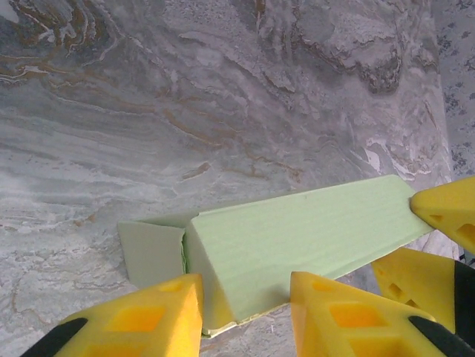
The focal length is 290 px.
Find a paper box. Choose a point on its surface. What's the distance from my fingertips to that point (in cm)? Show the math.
Where the fingertips would meet: at (245, 288), depth ~ 9.3 cm
Paper box: at (246, 247), depth ~ 10.4 cm
Ahead = object depth - fingertip depth = 10.4 - 9.3 = 1.1 cm
Right of the fingertips ~ 0.1 cm
Down from the fingertips ~ -1.1 cm
Distance = sqrt(ahead**2 + right**2 + down**2) = sqrt(1.1**2 + 0.1**2 + (-1.1)**2) = 1.6 cm
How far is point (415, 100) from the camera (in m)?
0.43
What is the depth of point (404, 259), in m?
0.20
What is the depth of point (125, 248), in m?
0.18
